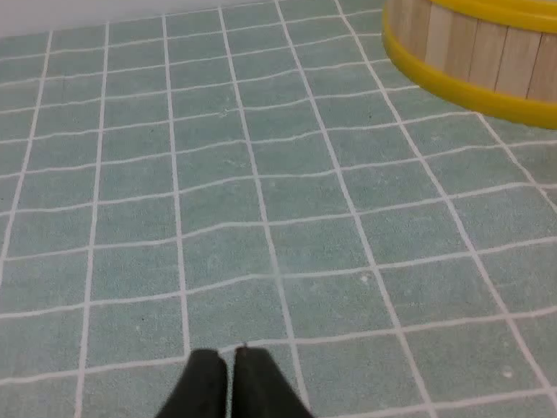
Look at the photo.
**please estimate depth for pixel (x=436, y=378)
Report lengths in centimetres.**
27.4 cm

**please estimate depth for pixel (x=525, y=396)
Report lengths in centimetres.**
26.7 cm

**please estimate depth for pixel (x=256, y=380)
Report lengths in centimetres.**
10.0 cm

